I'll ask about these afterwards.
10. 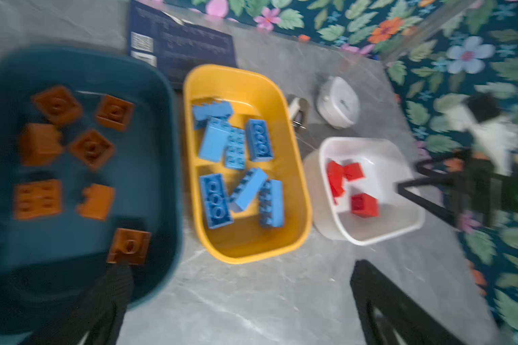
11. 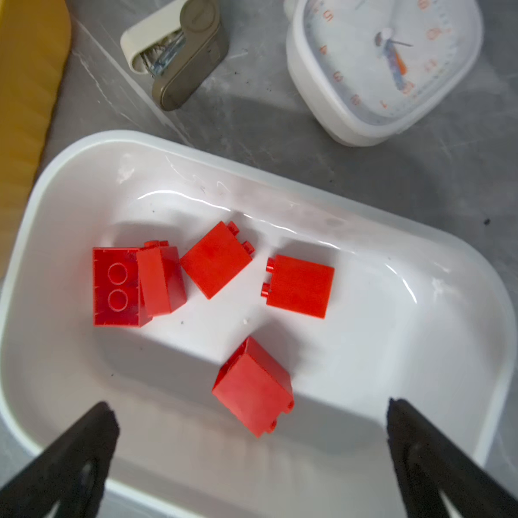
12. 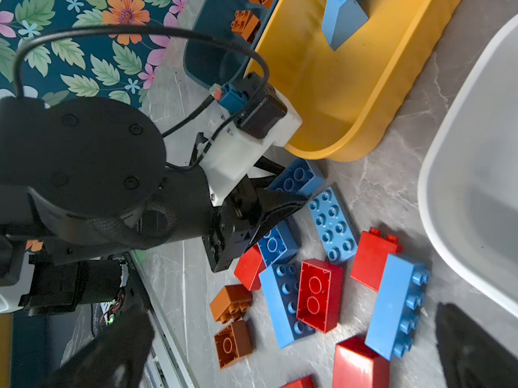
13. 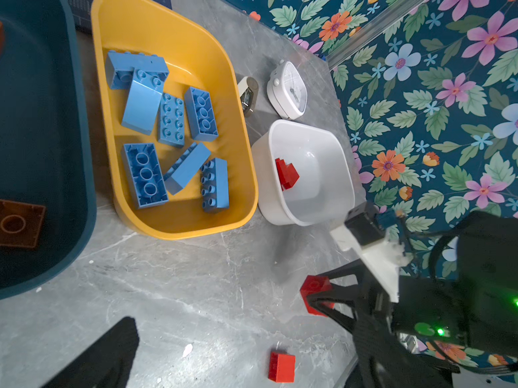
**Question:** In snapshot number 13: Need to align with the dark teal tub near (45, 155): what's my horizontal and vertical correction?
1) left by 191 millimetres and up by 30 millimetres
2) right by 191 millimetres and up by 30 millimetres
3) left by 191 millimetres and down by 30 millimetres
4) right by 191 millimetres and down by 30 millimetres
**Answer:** 1

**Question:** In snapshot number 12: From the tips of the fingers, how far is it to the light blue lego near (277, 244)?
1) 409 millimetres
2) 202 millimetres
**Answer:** 2

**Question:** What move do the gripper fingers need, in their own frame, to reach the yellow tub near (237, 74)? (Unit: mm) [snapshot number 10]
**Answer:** Left by 15 millimetres, up by 20 millimetres and forward by 287 millimetres

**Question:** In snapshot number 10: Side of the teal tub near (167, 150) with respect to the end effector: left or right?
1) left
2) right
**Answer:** 1

